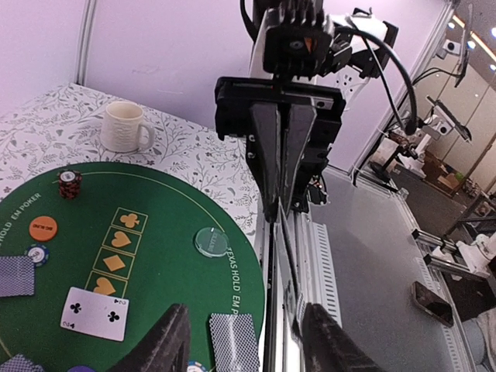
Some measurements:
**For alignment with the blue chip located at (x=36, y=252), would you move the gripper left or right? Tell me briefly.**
Left, no doubt.

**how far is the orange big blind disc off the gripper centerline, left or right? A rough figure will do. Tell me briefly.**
Around 13 inches left.

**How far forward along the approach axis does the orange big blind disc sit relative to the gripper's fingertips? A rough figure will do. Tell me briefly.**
8 inches forward.

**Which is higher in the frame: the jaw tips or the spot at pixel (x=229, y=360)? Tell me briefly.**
The jaw tips are higher in the frame.

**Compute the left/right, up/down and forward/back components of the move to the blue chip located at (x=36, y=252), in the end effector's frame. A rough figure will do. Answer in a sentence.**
Move 12 inches left, 5 inches down and 6 inches forward.

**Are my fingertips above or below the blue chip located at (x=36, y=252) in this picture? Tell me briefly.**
In the picture, the fingertips are below the blue chip located at (x=36, y=252).

